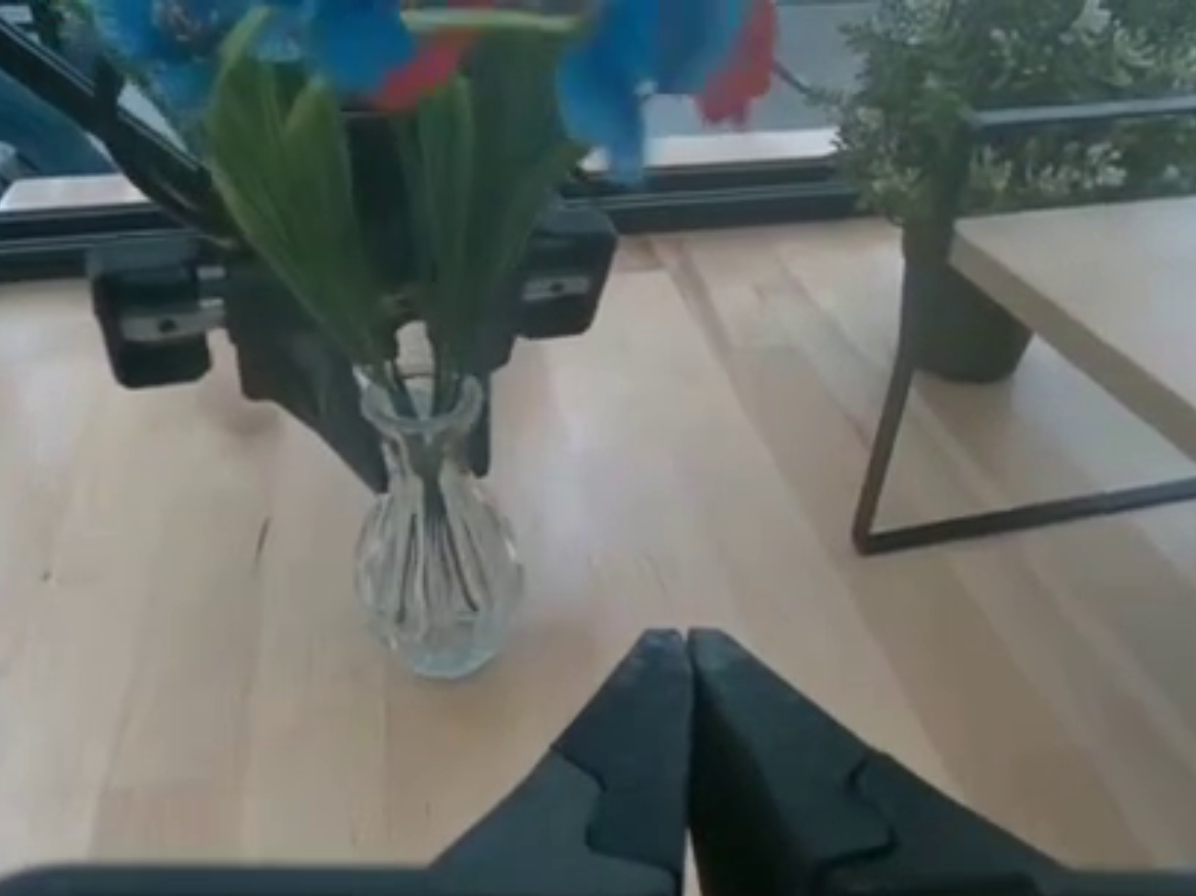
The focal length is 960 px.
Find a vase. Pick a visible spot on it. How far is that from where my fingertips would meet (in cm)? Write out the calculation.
Where the fingertips would meet: at (678, 687), depth ≈ 10.9 cm
Vase: at (442, 568), depth ≈ 32.5 cm
Forward = object depth − fingertip depth = 32.5 − 10.9 = 21.6 cm
Right of the fingertips ≈ -5.9 cm
Down from the fingertips ≈ -0.4 cm
Straight-line distance = √(forward² + right² + down²) = √(21.6² + (-5.9)² + (-0.4)²) = 22.4 cm
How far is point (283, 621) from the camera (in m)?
0.377
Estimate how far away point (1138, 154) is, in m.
0.385
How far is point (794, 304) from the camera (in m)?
0.580
